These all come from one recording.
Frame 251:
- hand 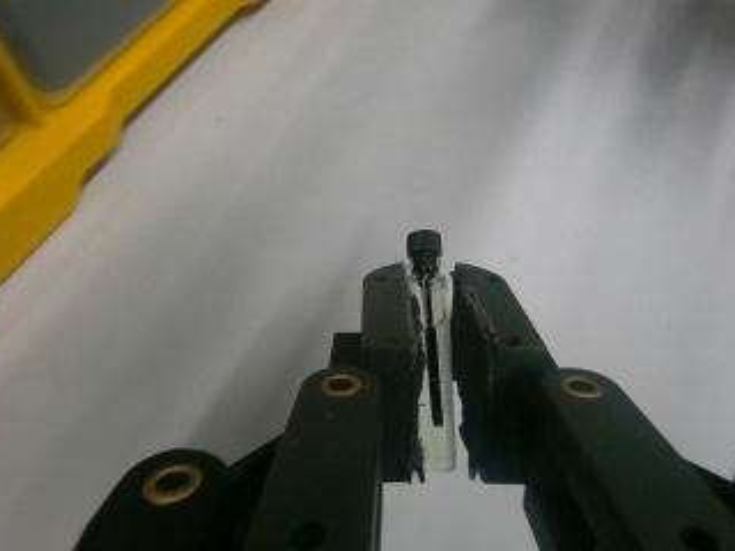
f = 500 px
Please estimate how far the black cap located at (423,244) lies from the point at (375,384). 3.7cm
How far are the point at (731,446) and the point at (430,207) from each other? 13.3cm
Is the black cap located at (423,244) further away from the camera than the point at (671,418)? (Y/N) N
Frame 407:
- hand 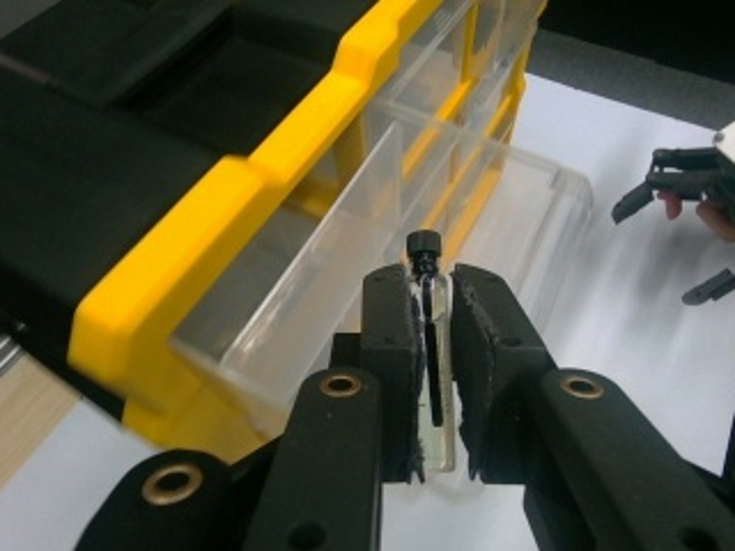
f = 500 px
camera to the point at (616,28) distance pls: 144.4cm
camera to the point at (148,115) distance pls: 17.1cm
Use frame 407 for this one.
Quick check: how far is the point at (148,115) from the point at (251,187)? 5.6cm
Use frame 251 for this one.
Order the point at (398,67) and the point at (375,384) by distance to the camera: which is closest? the point at (375,384)
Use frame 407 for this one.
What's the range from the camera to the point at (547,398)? 6.6cm
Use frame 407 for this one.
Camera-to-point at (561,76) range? 148.0cm
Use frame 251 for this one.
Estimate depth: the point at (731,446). 16.3cm
